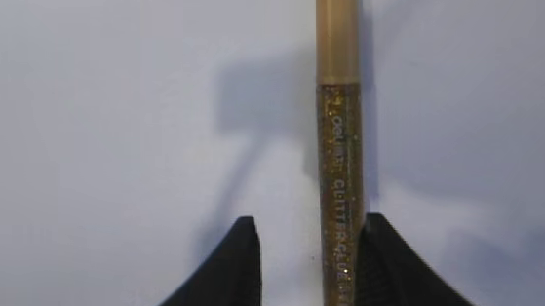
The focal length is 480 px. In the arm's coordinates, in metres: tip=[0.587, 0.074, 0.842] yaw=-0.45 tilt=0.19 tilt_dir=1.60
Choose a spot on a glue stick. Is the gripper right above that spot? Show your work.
Glue stick: pixel (336, 195)
Going straight down, the gripper lands at: (313, 175)
Gap right in the image ≈ 0.008 m
Gap up in the image ≈ -0.005 m
Image right, in the arm's axes = (cos(yaw), sin(yaw)) = (cos(-0.45), sin(-0.45)) = (0.900, -0.435)
Image up, in the arm's axes = (-sin(yaw), cos(yaw)) = (0.435, 0.900)
Move = gap right × image right + gap up × image up = 0.008 × (0.900, -0.435) + (-0.005) × (0.435, 0.900) = (0.005, -0.008) m
Target = tip + move = (0.587, 0.074) + (0.005, -0.008) = (0.592, 0.066) m
Distance to move = √(0.005² + (-0.008)²) = 0.009 m
Lined up (within 0.02 m)? 0.009 < 0.02, so yes
